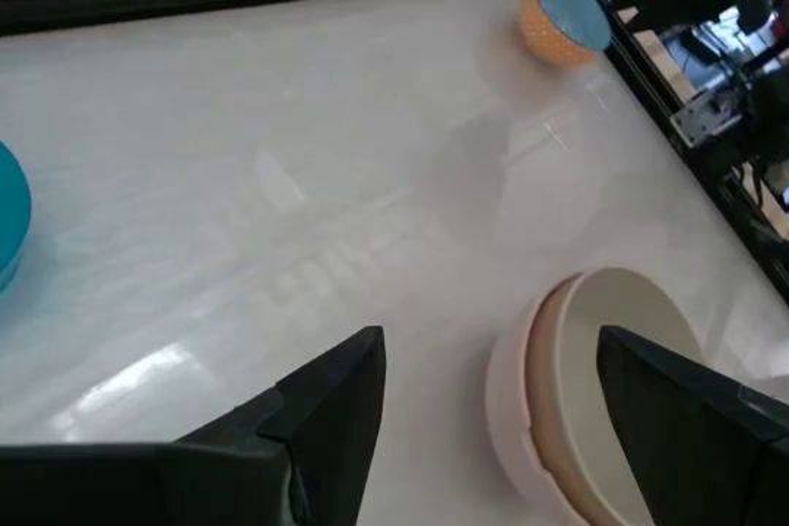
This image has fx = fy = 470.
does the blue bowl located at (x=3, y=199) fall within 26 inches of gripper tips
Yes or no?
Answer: yes
